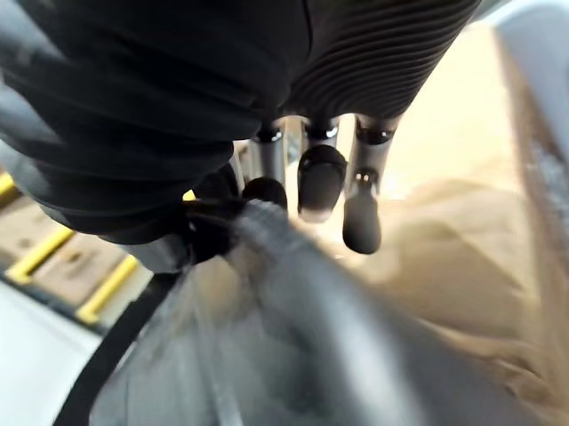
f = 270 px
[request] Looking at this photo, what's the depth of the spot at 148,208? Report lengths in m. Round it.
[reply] ~0.07 meters.
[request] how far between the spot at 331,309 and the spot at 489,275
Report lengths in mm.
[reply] ~114 millimeters.
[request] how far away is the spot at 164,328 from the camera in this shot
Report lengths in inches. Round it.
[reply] ~3 inches.
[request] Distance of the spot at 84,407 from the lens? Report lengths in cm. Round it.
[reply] ~8 centimeters.
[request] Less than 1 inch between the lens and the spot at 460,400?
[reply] Nope.
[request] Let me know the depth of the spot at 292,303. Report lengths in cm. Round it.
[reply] ~7 centimeters.
